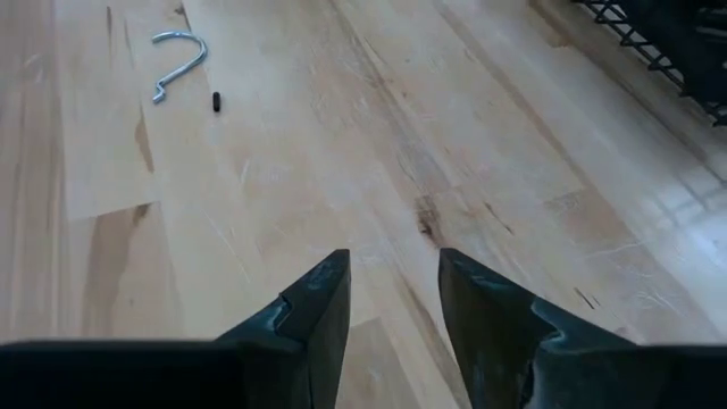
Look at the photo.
### Find out if the point at (44, 78) is farther than 60 cm from the camera
Yes or no?
no

### farther from camera: the point at (299, 255) or the point at (725, 180)?
the point at (725, 180)

### Compute the depth of the point at (244, 286) in camera coordinates. No need to be exact.
~18 cm

### The point at (39, 63) vs the point at (569, 40): is the first one farther from the camera? Yes or no?
no

### Tell me how far into the scene the point at (341, 66) sits, measured from the camera. No need to be exact.
~29 cm

### For the log: distance between the point at (244, 286) and the point at (341, 66)? No need to be exact.
~18 cm

